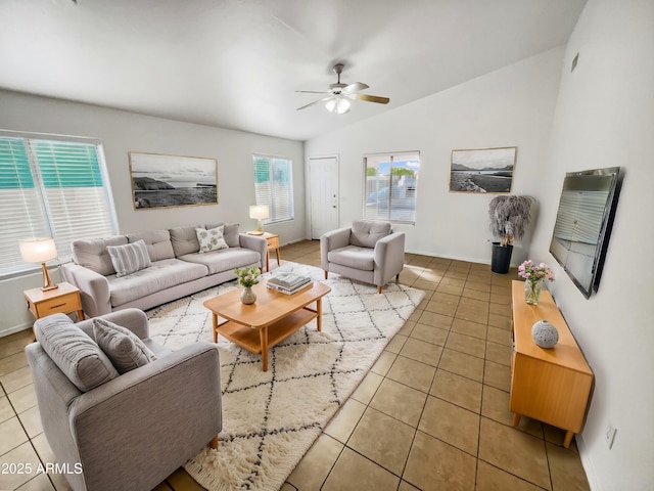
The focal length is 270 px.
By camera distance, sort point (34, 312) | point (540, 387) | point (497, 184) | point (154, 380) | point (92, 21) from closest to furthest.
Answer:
point (154, 380) < point (540, 387) < point (92, 21) < point (34, 312) < point (497, 184)

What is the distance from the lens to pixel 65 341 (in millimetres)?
1245

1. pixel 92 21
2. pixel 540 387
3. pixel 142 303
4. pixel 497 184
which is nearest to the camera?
pixel 540 387

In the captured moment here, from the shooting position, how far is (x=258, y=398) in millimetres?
1911

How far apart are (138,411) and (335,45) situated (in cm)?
315

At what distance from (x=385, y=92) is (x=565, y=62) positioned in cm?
225

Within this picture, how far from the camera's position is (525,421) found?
1737 mm

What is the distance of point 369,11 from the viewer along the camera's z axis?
7.38 feet

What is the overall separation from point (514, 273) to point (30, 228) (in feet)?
20.6

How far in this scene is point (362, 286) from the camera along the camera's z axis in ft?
12.5

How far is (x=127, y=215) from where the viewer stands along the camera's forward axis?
357cm

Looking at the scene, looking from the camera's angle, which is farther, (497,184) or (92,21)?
(497,184)

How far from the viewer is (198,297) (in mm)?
3477

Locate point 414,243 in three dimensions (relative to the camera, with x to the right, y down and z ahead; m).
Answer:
(1.73, -0.03, 5.42)

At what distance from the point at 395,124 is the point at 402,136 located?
0.26 meters

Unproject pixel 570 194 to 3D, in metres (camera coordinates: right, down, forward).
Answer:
(2.01, -0.42, 2.26)

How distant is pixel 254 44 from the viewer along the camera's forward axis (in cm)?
246

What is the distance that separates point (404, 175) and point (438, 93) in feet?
4.73

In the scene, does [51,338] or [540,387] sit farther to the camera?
[540,387]

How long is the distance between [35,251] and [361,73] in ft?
12.5

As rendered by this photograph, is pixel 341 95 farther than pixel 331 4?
Yes

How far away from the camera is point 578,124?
2.48 m

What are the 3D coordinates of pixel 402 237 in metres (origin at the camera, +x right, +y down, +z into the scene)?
(1.06, -0.11, 3.85)
